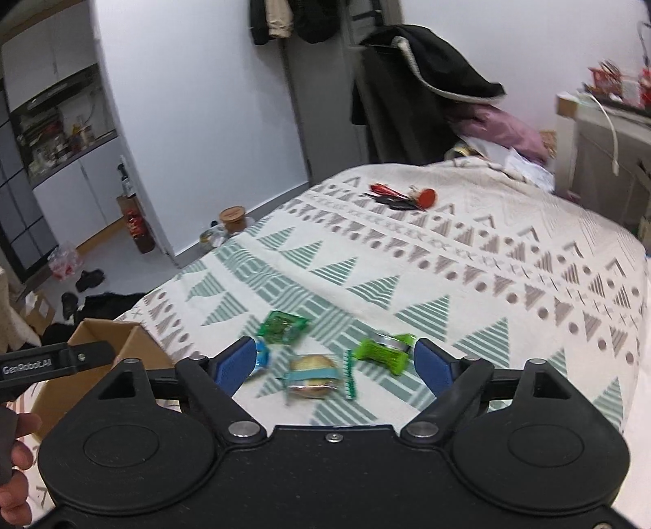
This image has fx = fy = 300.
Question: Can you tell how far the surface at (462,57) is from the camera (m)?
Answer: 0.61 metres.

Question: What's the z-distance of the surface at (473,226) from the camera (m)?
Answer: 0.48 metres.

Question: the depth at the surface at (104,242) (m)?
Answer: 1.97 metres.

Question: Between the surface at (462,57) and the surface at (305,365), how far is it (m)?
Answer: 0.81 metres.

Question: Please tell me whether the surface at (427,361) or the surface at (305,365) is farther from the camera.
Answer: The surface at (305,365).

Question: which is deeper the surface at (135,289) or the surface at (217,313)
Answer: The surface at (135,289).

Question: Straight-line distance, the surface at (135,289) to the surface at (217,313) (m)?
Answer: 1.28 metres.

